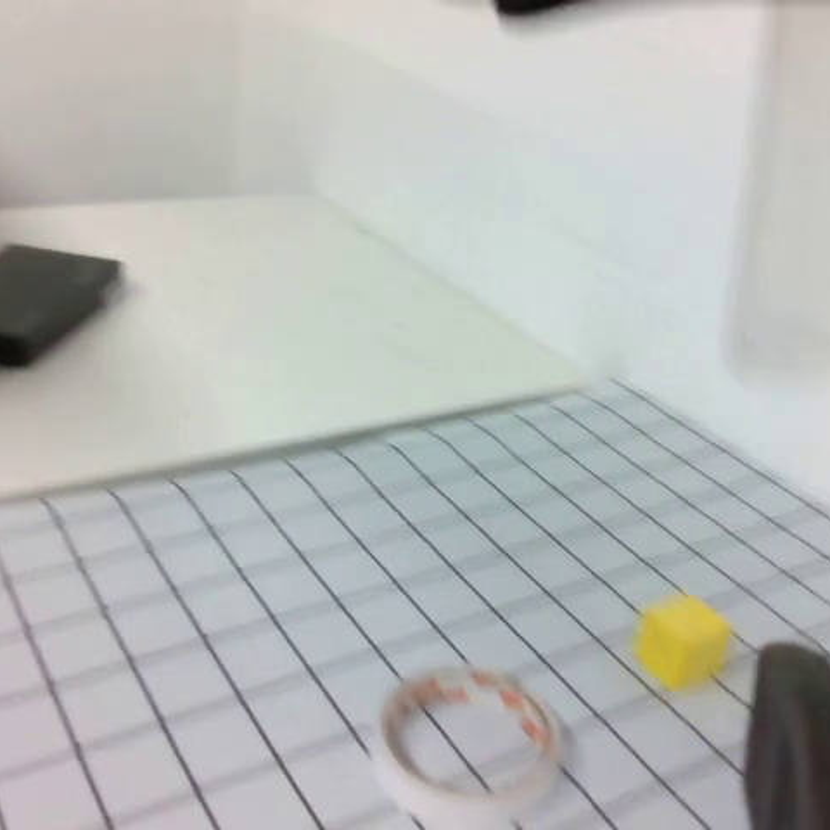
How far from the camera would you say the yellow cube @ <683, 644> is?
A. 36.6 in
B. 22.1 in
B.
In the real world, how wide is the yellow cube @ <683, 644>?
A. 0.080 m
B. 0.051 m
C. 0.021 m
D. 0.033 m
B.
